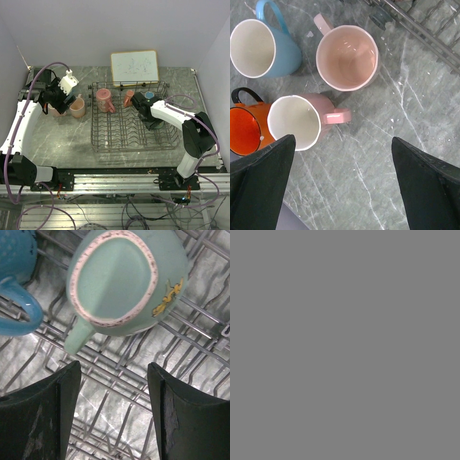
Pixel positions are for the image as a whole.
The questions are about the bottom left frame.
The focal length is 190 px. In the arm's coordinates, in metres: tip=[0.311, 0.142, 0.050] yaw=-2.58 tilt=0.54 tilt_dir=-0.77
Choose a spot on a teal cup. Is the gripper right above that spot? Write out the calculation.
Teal cup: pixel (117, 283)
Where the gripper would land: (124, 345)
Gap right in the image ≈ 0.006 m, ignoring height (the point only appears left of the landing spot because of the viewpoint)
Gap up in the image ≈ 0.064 m
Image right, in the arm's axes = (cos(yaw), sin(yaw)) = (cos(-2.58), sin(-2.58)) = (-0.846, -0.533)
Image up, in the arm's axes = (-sin(yaw), cos(yaw)) = (0.533, -0.846)
Move = gap right · image right + gap up · image up = 0.006 · (-0.846, -0.533) + 0.064 · (0.533, -0.846) = (0.029, -0.057) m
New position = tip + move = (0.311, 0.142) + (0.029, -0.057) = (0.340, 0.085) m
Length of the move = √(0.029² + (-0.057)²) = 0.064 m
Lined up (within 0.02 m)? 0.064 ≥ 0.02, so no
